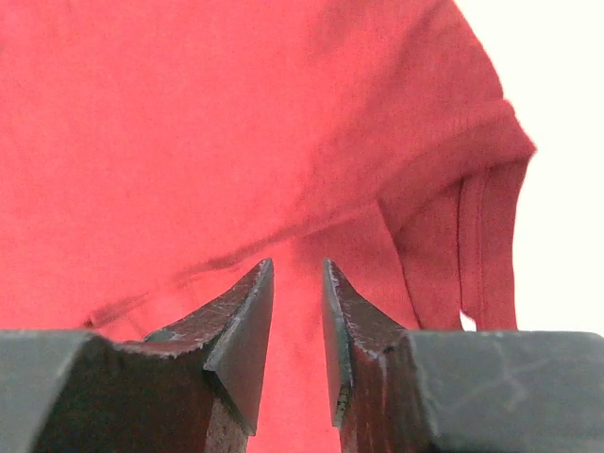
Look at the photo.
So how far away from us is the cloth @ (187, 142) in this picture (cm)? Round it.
18 cm.
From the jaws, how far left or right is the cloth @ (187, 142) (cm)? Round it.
5 cm to the left.
